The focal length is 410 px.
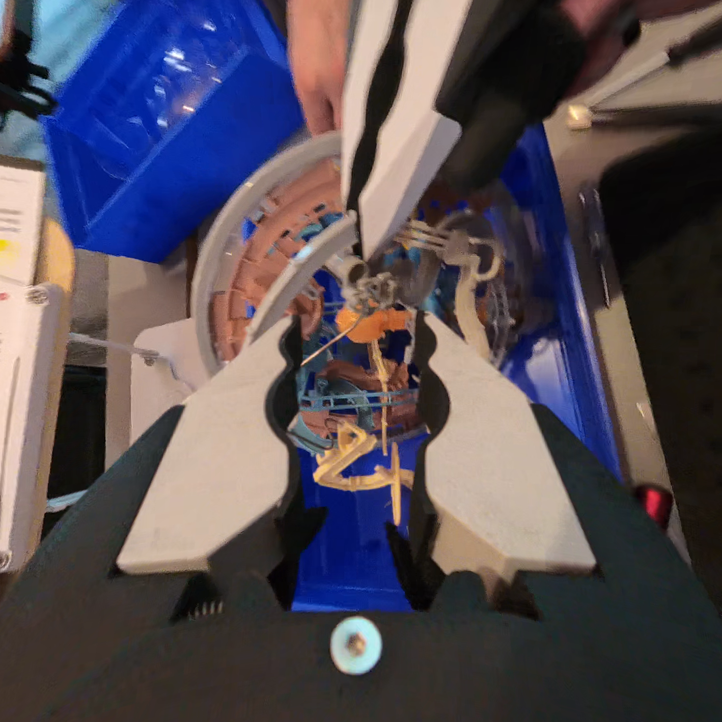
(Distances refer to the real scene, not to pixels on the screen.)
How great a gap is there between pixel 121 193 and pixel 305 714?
466 millimetres

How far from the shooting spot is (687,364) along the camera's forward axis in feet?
0.81

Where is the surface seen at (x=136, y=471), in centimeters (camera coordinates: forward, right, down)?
(7.6, -4.2, 2.1)

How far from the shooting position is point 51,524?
4.024 ft

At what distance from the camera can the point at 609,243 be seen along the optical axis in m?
0.28

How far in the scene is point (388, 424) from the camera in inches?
9.91

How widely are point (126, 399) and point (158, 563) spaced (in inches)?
21.11

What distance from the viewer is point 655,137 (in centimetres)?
28.1

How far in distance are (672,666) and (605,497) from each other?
0.083 ft

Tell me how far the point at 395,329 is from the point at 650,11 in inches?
6.75

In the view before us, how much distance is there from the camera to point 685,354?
0.808 feet

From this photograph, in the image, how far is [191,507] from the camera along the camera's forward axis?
0.228ft

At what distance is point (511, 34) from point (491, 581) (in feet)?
0.50

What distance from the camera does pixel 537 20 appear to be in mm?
125

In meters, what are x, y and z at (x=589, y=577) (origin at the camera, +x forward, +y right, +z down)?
(0.060, 0.033, 0.032)

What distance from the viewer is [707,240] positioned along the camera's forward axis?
24.5cm

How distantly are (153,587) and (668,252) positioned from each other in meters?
0.31

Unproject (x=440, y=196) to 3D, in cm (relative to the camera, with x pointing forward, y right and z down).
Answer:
(19.9, 3.8, -7.9)
